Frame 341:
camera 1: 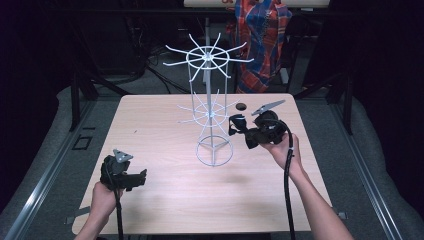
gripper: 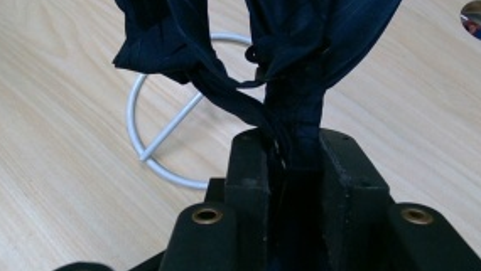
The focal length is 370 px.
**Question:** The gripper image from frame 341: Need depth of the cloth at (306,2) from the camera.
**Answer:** Approximately 9.2 cm

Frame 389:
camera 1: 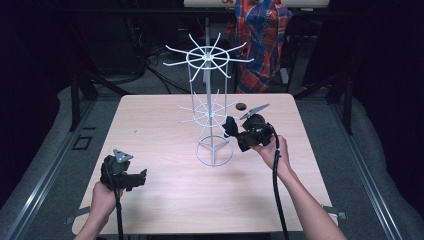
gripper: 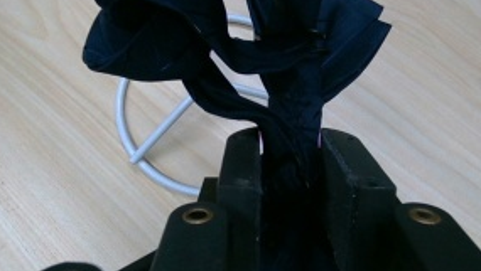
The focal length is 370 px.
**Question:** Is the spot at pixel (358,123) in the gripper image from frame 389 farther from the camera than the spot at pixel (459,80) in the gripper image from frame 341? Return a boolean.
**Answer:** False

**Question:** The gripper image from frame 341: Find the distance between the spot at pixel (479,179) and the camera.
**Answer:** Approximately 26.1 cm

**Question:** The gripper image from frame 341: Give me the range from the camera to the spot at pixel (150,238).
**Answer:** Approximately 25.7 cm

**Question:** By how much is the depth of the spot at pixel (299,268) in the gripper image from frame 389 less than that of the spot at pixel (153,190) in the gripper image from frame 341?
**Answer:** 18.5 cm

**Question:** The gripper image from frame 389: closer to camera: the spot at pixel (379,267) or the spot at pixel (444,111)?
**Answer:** The spot at pixel (379,267)

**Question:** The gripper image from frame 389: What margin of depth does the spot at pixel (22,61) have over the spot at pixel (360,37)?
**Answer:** Approximately 18.3 cm

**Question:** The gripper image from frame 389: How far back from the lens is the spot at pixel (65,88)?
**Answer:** Approximately 26.5 cm

